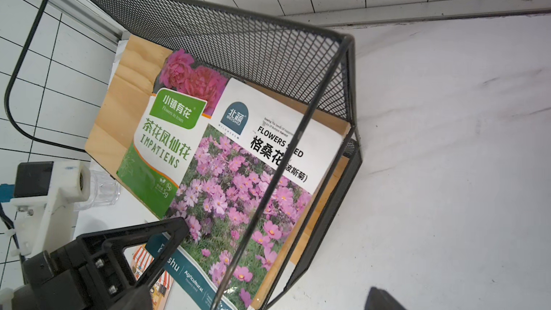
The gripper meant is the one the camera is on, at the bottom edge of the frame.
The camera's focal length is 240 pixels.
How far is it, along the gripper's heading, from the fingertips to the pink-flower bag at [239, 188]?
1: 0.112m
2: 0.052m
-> 1
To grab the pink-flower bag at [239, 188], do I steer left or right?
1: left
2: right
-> 1
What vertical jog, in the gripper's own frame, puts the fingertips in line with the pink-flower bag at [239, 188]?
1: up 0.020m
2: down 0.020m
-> 2
